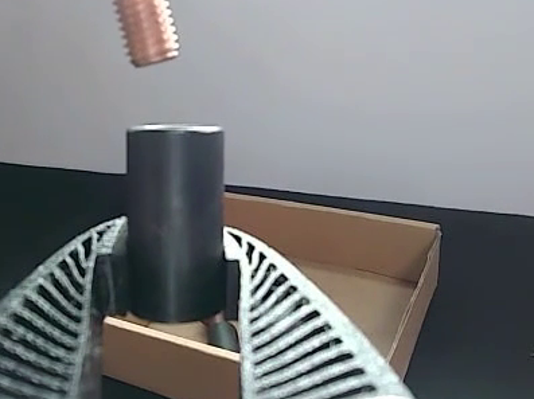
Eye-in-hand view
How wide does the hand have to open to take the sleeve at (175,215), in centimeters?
1.9 cm.
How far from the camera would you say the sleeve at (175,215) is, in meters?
0.115 m.
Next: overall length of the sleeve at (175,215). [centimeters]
3.8 cm.
